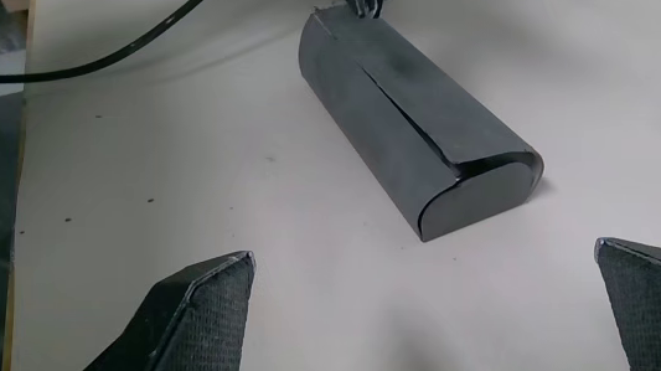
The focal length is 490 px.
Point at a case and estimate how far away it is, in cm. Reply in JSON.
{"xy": [408, 145], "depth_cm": 21.2}
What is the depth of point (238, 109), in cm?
28.2
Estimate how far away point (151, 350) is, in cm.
6.1
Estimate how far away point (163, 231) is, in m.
0.22
